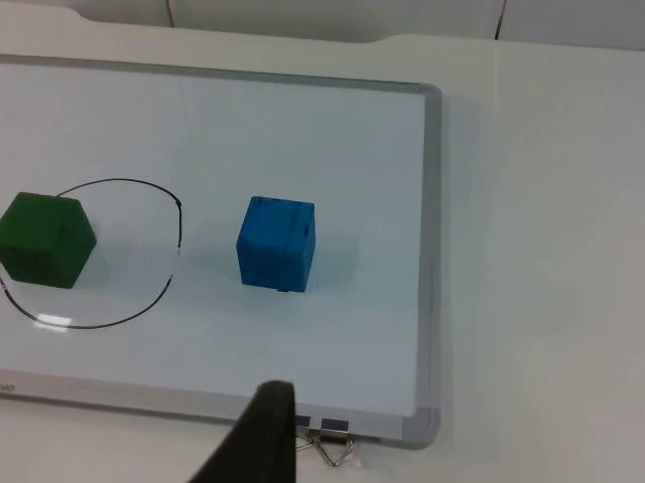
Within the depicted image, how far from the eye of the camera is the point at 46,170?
21.95 inches

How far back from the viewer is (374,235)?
50.4cm

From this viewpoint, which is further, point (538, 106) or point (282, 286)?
point (538, 106)

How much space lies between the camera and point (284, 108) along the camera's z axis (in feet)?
2.02

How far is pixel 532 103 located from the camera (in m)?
0.63

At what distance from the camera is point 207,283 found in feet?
1.55

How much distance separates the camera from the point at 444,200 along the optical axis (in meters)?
0.54

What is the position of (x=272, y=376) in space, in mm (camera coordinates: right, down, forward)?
(-33, 81, 420)

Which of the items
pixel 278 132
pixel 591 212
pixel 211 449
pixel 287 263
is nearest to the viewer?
pixel 211 449

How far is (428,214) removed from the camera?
519 millimetres

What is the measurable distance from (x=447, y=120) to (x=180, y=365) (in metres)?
0.36

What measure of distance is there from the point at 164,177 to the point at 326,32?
0.32 metres

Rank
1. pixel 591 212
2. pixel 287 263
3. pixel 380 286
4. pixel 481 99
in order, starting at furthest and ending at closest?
pixel 481 99 > pixel 591 212 > pixel 380 286 > pixel 287 263

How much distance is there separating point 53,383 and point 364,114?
0.37m

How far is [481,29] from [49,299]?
21.77 inches

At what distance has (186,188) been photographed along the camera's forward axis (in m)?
0.54

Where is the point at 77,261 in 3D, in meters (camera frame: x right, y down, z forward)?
(-0.185, 0.002, 0.468)

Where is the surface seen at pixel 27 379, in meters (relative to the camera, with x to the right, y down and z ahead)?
(-0.200, 0.083, 0.423)

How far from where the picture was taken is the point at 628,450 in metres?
0.39

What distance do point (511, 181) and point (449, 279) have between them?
131mm

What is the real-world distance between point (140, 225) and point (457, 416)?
293 millimetres

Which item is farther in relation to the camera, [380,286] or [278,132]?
[278,132]

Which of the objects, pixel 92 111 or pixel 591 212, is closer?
pixel 591 212
